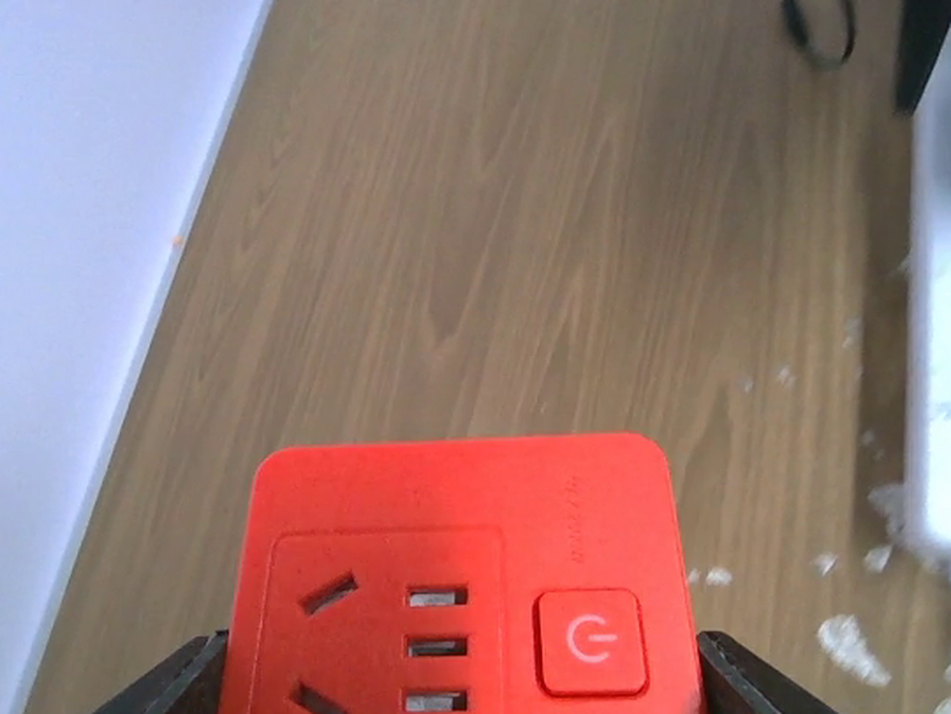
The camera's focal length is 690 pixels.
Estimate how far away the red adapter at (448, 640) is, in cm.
8.6
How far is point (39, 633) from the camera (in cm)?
43.2
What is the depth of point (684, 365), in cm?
31.4
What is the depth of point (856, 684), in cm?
25.0
